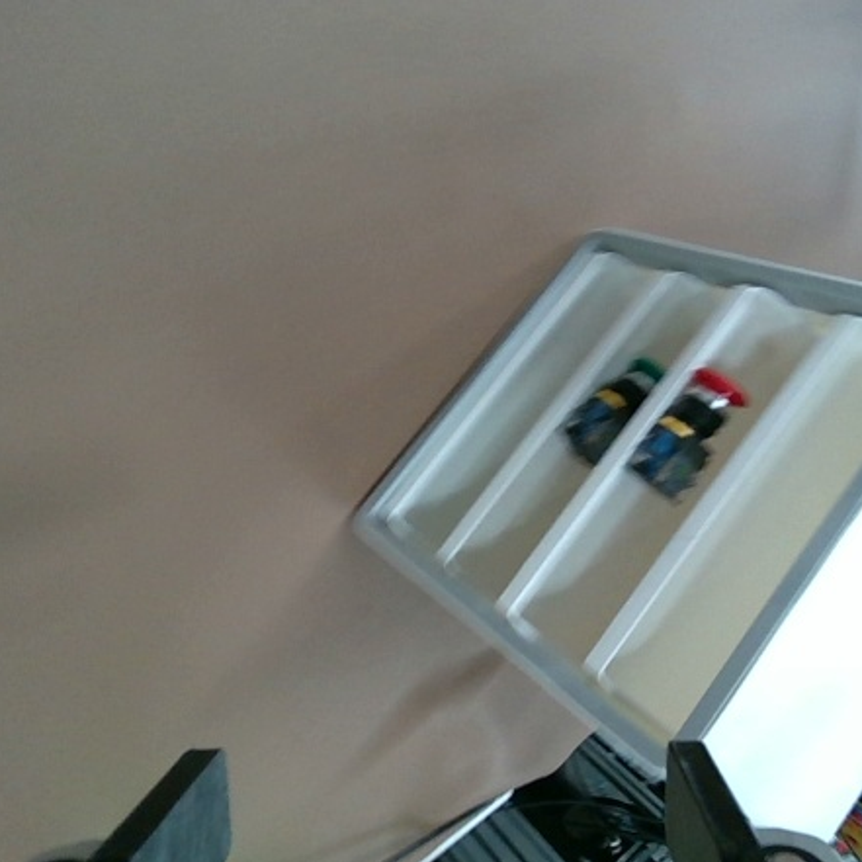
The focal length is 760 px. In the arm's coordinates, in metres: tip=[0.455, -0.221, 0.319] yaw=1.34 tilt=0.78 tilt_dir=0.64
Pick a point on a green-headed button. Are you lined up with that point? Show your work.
Green-headed button: at (614, 409)
Going straight down, the gripper lands at: (88, 341)
Error right in the picture ≈ 0.272 m
Error up in the picture ≈ -0.086 m
Picture right, in the arm's axes = (cos(yaw), sin(yaw)) = (cos(1.34), sin(1.34)) = (0.229, 0.973)
Picture up, in the arm's axes = (-sin(yaw), cos(yaw)) = (-0.973, 0.229)
Move = error right × picture right + error up × picture up = 0.272 × (0.229, 0.973) + (-0.086) × (-0.973, 0.229) = (0.146, 0.245) m
Goal = tip + move = (0.455, -0.221) + (0.146, 0.245) = (0.601, 0.024) m
Distance to move = √(0.146² + 0.245²) = 0.285 m
Lined up (within 0.02 m)? 0.285 ≥ 0.02, so no
